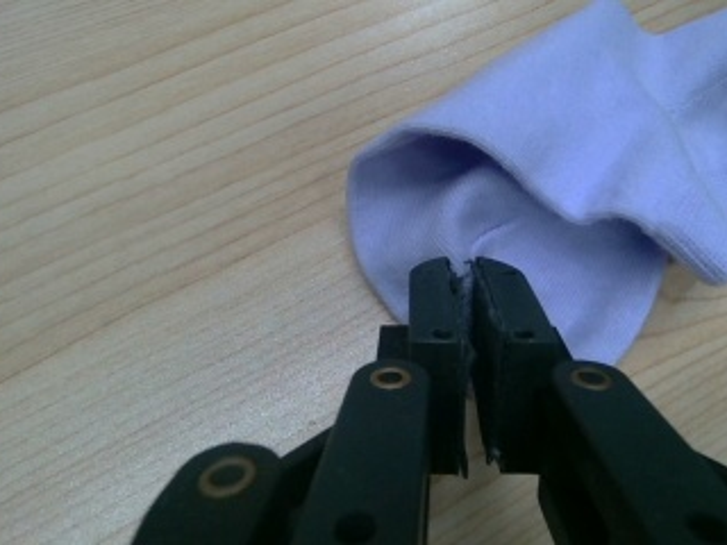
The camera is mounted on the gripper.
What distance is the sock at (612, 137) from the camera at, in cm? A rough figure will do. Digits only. 10
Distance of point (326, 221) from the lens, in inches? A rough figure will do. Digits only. 5
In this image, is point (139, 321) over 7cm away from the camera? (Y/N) Y
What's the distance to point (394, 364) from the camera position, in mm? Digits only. 73
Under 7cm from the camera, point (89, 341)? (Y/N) N
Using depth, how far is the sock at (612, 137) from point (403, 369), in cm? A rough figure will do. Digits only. 7
